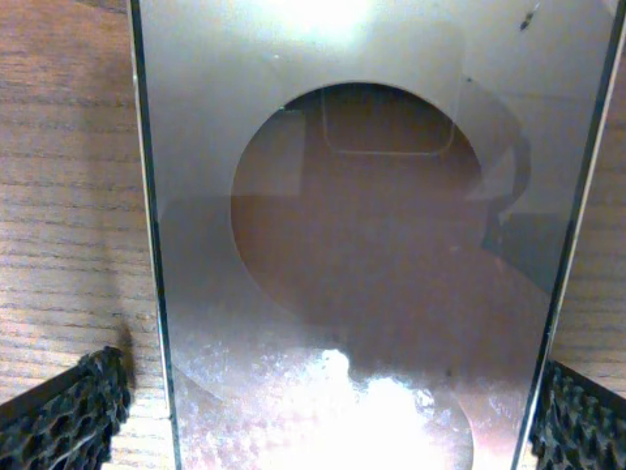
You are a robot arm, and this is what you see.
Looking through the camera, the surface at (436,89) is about 7.1 cm away.
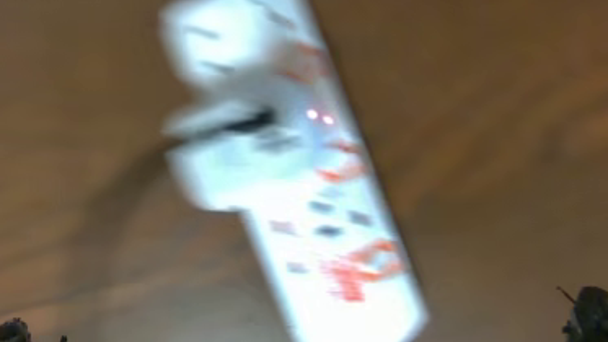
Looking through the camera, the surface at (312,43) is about 26.6 cm away.
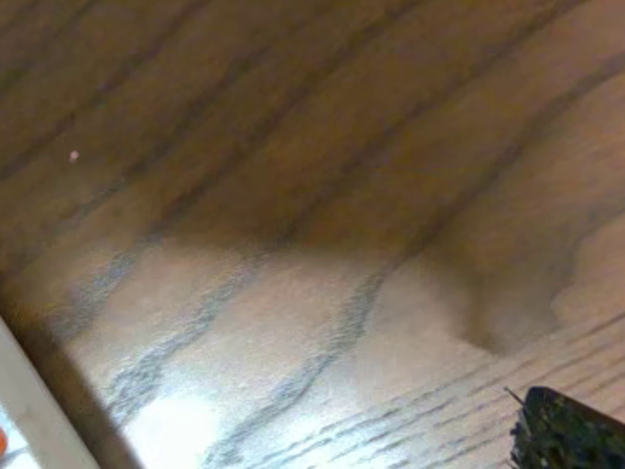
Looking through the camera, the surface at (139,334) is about 10.7 cm away.
